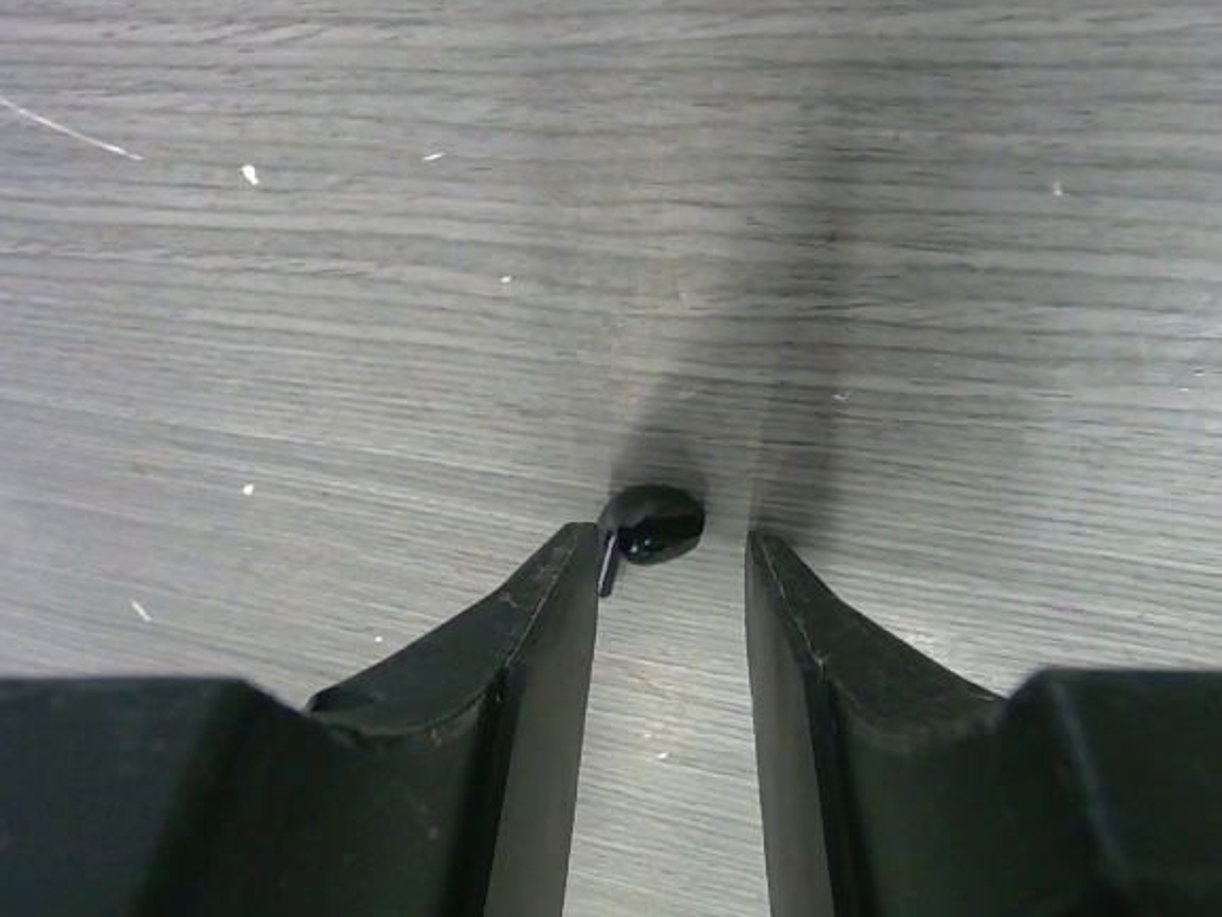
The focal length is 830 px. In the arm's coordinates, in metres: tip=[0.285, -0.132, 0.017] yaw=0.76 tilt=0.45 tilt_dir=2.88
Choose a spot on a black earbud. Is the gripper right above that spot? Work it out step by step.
Black earbud: pixel (648, 521)
Going straight down, the gripper lands at: (666, 543)
Offset right in the image ~ -0.003 m
Offset up in the image ~ 0.006 m
Image right, in the arm's axes = (cos(yaw), sin(yaw)) = (cos(0.76), sin(0.76)) = (0.725, 0.689)
Image up, in the arm's axes = (-sin(yaw), cos(yaw)) = (-0.689, 0.725)
Move = offset right * image right + offset up * image up = -0.003 * (0.725, 0.689) + 0.006 * (-0.689, 0.725) = (-0.006, 0.002) m
New position = tip + move = (0.285, -0.132) + (-0.006, 0.002) = (0.279, -0.130) m
Length of the move = sqrt((-0.006)**2 + 0.002**2) = 0.006 m
Lined up (within 0.02 m)? 0.006 < 0.02, so yes
